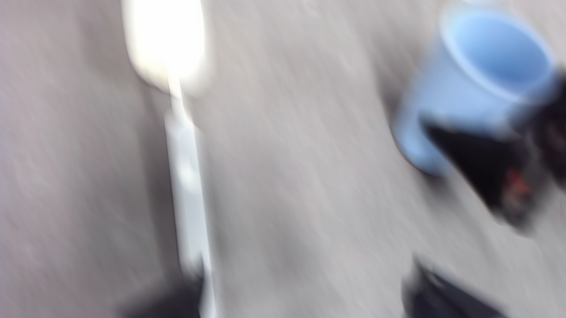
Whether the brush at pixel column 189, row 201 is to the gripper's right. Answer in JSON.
{"value": false}
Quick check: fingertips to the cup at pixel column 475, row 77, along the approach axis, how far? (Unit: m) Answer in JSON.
{"value_m": 0.169}
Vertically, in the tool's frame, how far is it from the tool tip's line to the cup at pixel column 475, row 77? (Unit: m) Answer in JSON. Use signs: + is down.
{"down_m": -0.043}
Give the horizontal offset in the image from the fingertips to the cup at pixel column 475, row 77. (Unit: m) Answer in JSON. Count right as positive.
{"right_m": 0.105}
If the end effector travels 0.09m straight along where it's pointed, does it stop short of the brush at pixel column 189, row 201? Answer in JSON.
{"value": true}
